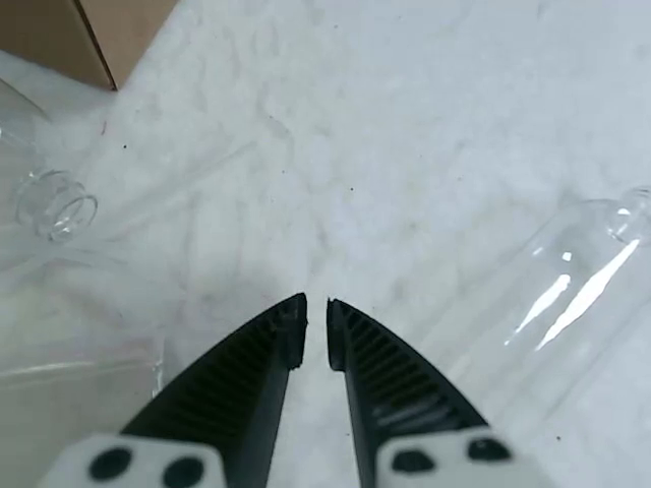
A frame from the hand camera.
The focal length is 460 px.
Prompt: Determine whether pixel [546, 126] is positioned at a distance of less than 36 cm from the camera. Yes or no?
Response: Yes

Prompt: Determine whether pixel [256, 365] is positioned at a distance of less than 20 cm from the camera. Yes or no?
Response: Yes

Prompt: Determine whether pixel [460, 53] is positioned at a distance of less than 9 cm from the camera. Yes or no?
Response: No

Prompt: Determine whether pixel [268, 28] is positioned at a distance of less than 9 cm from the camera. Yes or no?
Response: No

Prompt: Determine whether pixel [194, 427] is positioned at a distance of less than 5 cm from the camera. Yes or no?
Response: No

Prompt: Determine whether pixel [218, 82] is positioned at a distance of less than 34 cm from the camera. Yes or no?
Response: Yes

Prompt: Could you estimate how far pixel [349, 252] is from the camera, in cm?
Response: 16

